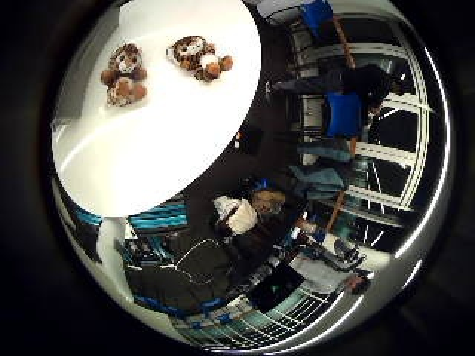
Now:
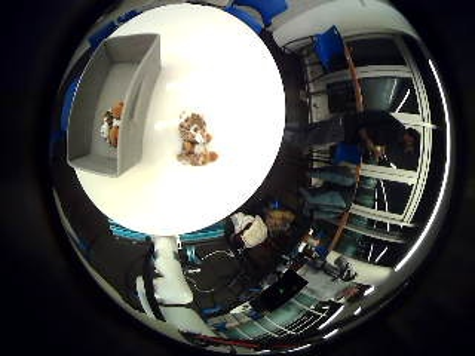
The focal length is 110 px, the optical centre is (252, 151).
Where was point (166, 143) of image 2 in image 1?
[101, 90]
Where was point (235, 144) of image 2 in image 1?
[179, 82]
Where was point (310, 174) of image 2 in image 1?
[302, 149]
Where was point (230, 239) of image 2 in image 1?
[215, 226]
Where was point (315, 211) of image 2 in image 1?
[308, 191]
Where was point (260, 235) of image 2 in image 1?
[248, 220]
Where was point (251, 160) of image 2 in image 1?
[207, 107]
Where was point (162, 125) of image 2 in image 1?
out of view
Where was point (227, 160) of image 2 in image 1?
[167, 105]
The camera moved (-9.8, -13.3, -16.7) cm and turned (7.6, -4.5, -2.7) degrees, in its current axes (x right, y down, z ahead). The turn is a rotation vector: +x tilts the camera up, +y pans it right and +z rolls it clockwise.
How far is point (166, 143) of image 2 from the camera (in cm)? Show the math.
Same point in image 1: (101, 90)
Lens distortion: too large to triangulate
Depth ≈ 29.2 cm
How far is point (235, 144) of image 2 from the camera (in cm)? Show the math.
Same point in image 1: (179, 82)
Lens distortion: too large to triangulate
Depth ≈ 43.1 cm
